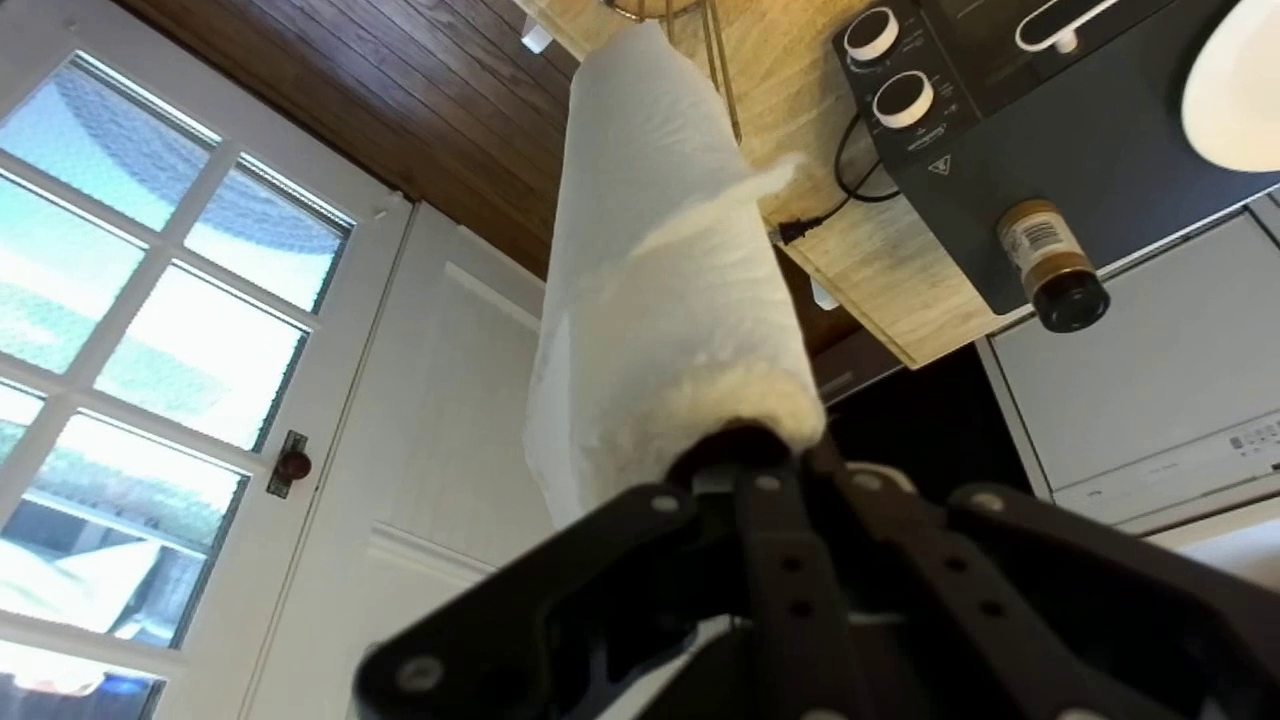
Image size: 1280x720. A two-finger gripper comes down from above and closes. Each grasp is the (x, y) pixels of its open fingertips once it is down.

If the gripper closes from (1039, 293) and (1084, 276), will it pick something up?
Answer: No

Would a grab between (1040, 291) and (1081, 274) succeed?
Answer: No

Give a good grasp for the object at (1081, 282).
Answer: [[1013, 303], [1111, 261]]

